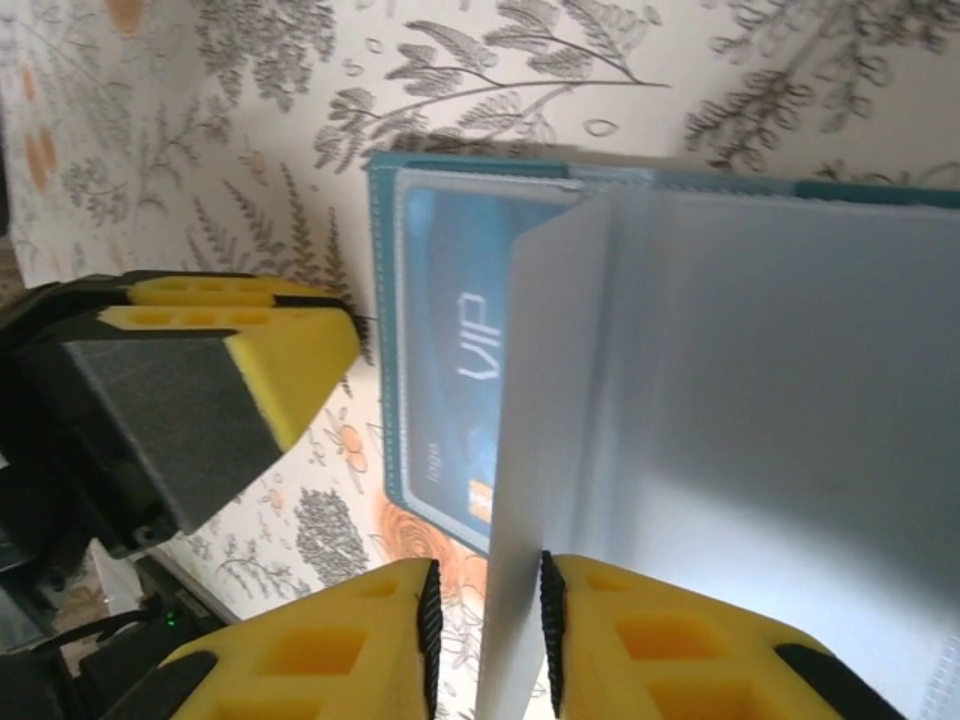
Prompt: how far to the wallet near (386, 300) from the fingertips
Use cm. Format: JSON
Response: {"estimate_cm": 8.8}

